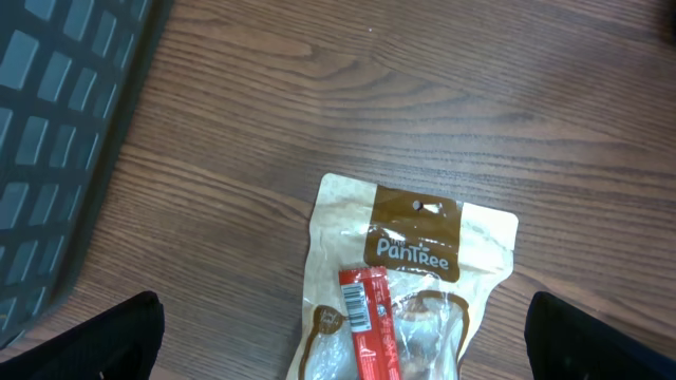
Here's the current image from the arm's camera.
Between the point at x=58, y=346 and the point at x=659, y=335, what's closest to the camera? point at x=58, y=346
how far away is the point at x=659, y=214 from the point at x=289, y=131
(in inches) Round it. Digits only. 12
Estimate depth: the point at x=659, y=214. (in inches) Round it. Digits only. 11
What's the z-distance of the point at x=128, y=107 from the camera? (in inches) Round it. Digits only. 10
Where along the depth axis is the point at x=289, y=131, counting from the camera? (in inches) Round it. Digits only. 11
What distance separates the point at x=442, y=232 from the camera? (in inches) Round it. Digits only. 10
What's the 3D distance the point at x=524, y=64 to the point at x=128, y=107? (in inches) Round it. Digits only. 12
